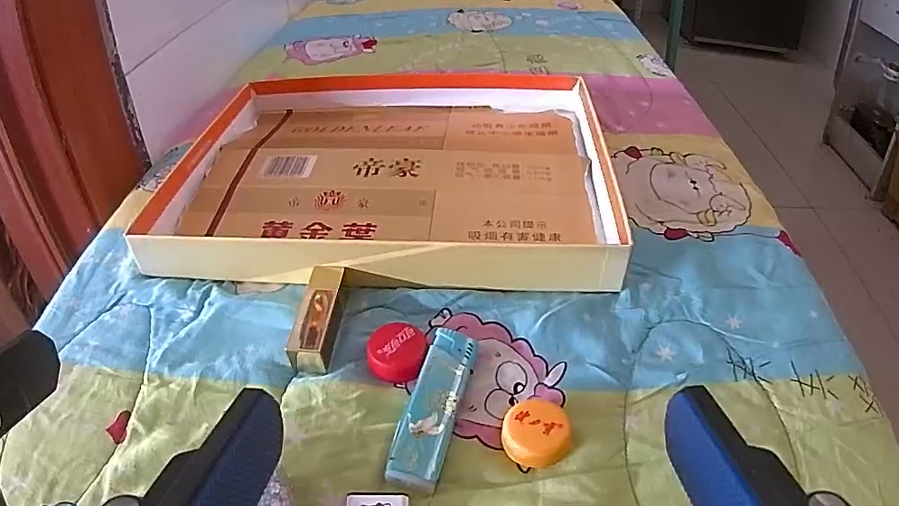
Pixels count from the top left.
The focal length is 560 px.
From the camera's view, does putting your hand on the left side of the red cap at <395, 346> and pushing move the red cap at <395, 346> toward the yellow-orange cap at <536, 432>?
yes
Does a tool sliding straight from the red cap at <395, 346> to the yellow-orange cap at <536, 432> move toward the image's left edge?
no
